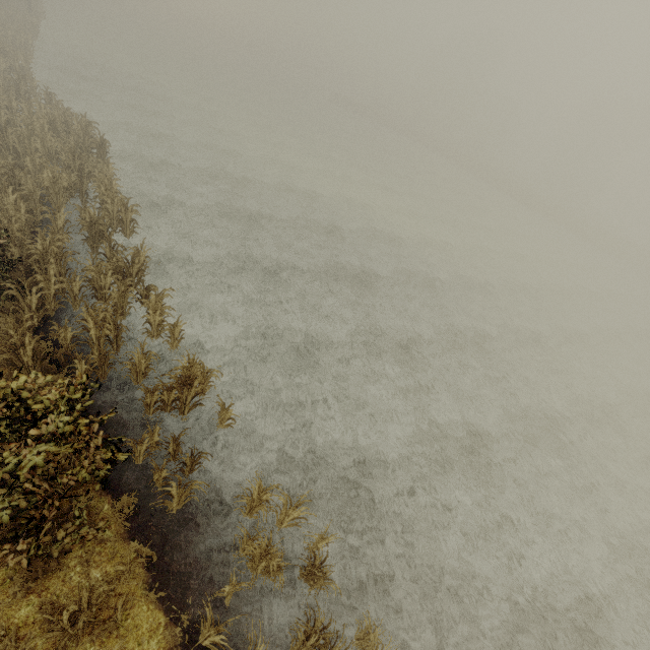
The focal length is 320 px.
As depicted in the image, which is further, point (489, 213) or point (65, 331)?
point (489, 213)

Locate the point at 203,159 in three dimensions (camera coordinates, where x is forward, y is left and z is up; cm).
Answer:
(2277, 850, 1156)

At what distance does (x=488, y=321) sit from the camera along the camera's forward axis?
19375 mm

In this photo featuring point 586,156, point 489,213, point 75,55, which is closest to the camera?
point 75,55

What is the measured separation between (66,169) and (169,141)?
10.6 m

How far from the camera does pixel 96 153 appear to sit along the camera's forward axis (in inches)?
640

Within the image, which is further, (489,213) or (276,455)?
(489,213)

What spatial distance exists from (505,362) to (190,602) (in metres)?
16.3

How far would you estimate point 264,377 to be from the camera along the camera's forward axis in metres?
11.2

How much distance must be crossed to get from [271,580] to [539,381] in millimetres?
15760

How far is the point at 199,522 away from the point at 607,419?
62.7 ft

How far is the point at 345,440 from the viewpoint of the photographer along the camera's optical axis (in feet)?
34.2

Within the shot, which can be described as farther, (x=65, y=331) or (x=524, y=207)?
(x=524, y=207)

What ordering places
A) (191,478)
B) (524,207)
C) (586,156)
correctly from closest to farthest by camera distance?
(191,478) → (524,207) → (586,156)

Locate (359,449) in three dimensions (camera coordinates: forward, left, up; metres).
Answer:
(10.36, -1.08, -3.97)

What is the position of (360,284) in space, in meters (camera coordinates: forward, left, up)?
(17.47, -1.88, 2.16)

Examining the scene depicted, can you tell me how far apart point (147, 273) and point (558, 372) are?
21015 mm

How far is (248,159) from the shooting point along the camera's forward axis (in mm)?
25750

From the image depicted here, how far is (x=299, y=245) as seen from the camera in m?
18.4
